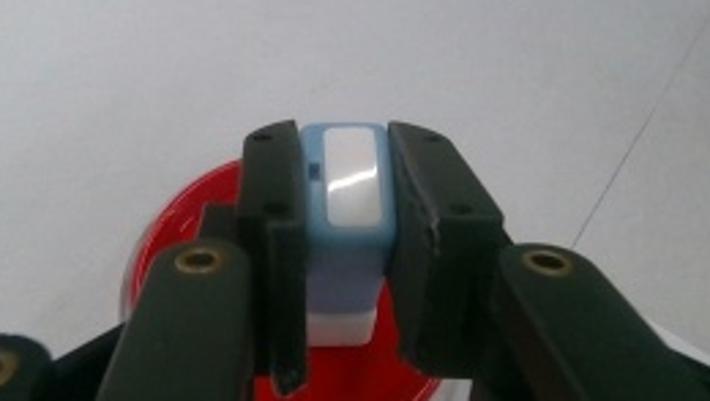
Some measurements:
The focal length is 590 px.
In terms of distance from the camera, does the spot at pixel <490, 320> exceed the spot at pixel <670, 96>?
no
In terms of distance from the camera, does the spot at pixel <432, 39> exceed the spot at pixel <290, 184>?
yes
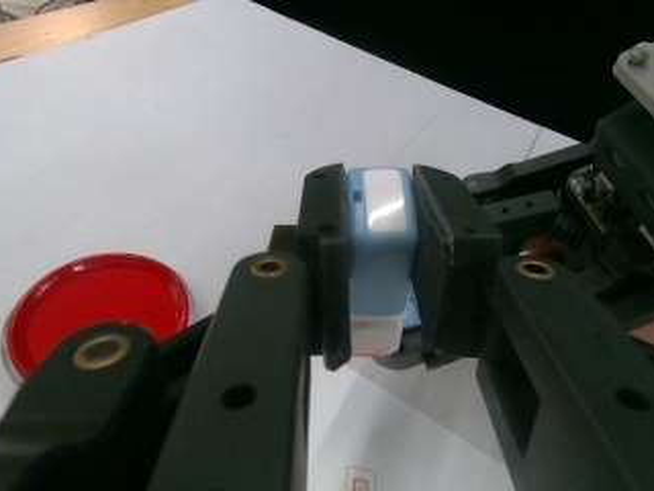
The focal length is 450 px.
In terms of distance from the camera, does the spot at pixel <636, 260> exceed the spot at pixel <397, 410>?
no
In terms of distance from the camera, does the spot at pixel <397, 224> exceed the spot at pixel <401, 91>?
no
